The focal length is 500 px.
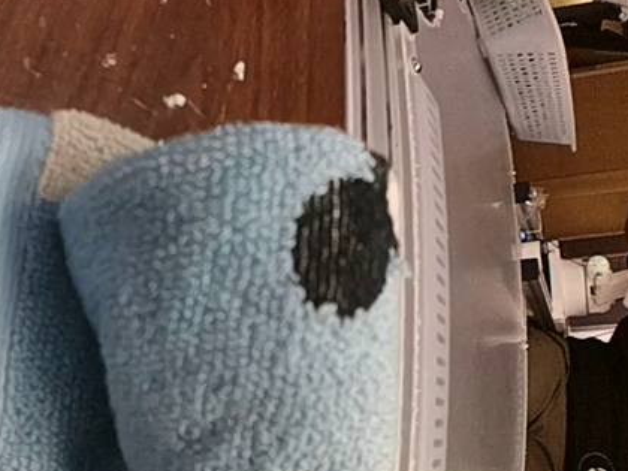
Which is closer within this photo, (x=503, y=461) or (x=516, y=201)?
(x=503, y=461)

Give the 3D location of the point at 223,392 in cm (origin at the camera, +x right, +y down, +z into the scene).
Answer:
(-1.1, 1.9, 5.9)

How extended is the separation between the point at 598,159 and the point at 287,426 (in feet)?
8.835

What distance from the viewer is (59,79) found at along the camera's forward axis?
88mm

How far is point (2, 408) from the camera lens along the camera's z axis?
0.058 metres

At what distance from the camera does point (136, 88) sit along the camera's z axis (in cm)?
10.7

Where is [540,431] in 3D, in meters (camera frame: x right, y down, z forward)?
(0.405, 0.330, 0.778)

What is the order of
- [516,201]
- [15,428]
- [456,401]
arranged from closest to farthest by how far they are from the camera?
[15,428] < [456,401] < [516,201]

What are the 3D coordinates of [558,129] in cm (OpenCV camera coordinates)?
(39.1, -17.6, 73.6)

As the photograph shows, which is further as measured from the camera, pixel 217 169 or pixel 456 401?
pixel 456 401

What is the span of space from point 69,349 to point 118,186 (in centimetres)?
2.6

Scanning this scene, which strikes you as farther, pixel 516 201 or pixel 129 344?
pixel 516 201

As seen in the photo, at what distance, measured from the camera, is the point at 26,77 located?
82 mm

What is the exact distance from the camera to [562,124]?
2.343 feet

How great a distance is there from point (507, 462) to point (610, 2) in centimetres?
107.2

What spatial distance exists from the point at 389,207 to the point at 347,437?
32 mm

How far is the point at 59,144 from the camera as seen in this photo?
0.227ft

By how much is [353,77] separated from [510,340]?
1.244ft

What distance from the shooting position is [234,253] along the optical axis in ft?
0.198

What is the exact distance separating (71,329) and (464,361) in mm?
285

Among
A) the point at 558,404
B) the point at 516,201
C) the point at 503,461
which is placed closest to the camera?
the point at 503,461

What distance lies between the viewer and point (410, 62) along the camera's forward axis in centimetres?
28.9

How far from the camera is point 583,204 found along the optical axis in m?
2.312
